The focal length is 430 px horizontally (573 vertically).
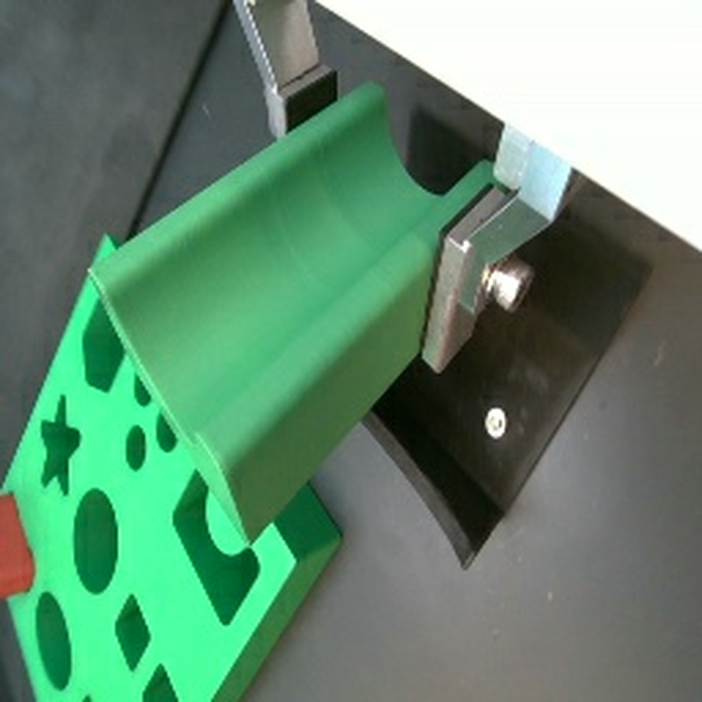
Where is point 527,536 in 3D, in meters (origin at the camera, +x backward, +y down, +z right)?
(-0.209, 0.067, 0.091)

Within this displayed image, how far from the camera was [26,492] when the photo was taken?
337 millimetres

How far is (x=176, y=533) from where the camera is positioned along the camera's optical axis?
25.4 centimetres

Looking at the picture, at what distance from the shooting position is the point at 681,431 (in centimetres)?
18.3

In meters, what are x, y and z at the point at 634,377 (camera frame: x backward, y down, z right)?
(-0.192, 0.008, 0.132)

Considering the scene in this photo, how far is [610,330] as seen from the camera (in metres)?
0.183

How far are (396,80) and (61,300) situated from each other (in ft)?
1.019

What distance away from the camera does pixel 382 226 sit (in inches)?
5.85

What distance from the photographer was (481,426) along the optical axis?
21.6cm

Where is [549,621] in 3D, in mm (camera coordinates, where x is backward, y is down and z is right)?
(-201, 95, 98)

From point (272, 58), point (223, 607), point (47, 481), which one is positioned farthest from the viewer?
point (47, 481)

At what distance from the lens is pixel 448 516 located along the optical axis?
0.536 ft

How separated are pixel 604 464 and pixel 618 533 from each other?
2.3cm

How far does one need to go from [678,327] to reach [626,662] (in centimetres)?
11.2

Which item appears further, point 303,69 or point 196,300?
point 303,69

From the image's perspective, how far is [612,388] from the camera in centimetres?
19.6

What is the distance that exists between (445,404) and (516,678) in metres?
0.105

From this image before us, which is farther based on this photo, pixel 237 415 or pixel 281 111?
pixel 281 111

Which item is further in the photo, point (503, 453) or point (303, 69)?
point (503, 453)

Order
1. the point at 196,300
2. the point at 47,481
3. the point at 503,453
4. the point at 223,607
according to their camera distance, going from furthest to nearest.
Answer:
1. the point at 47,481
2. the point at 223,607
3. the point at 503,453
4. the point at 196,300

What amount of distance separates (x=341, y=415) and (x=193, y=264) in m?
0.052

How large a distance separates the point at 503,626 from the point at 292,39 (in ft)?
0.707

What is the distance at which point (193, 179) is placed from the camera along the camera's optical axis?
341 millimetres
